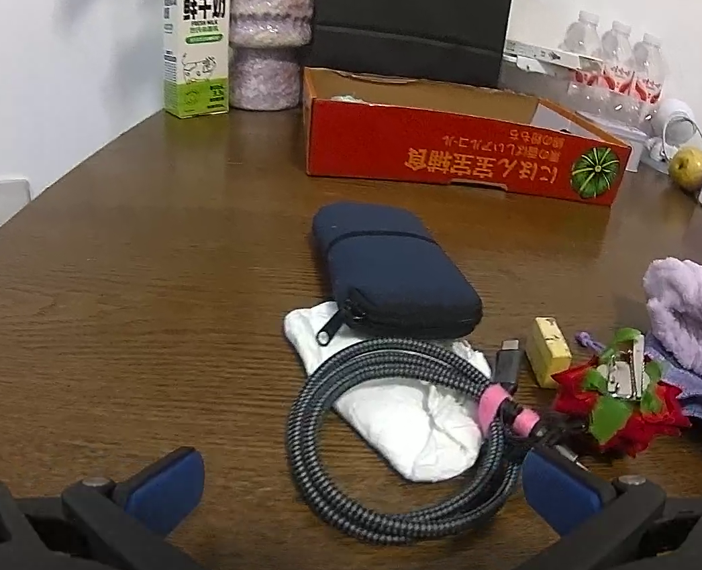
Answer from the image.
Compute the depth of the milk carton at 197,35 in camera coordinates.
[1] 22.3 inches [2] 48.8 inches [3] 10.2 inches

[1] 22.3 inches

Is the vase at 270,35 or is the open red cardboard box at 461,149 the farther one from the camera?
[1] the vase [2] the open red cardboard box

[1] the vase

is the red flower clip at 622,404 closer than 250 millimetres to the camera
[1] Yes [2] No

[1] Yes

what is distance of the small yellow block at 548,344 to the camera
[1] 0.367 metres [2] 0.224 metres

[2] 0.224 metres

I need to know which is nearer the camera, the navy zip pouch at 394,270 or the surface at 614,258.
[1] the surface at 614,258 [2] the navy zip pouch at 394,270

[2] the navy zip pouch at 394,270

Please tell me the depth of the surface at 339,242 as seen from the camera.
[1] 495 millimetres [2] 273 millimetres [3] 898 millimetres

[2] 273 millimetres

